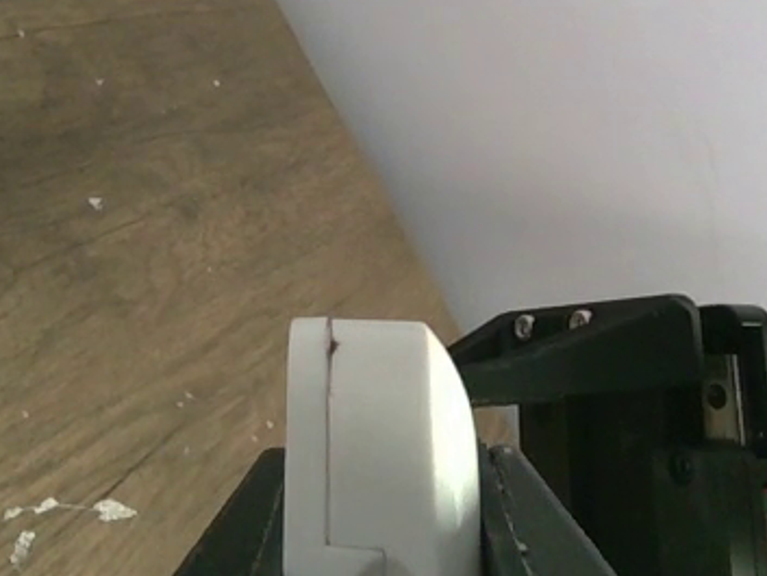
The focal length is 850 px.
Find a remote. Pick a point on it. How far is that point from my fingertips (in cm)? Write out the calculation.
Where the fingertips would meet: at (387, 498), depth ≈ 9.5 cm
Remote: at (379, 464), depth ≈ 8.2 cm
Ahead = object depth - fingertip depth = 8.2 - 9.5 = -1.3 cm
Right of the fingertips ≈ -0.1 cm
Down from the fingertips ≈ -0.8 cm
Total distance = √(ahead² + right² + down²) = √((-1.3)² + (-0.1)² + (-0.8)²) = 1.5 cm
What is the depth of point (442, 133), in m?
0.787
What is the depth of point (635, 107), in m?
0.723
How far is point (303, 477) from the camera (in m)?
0.083
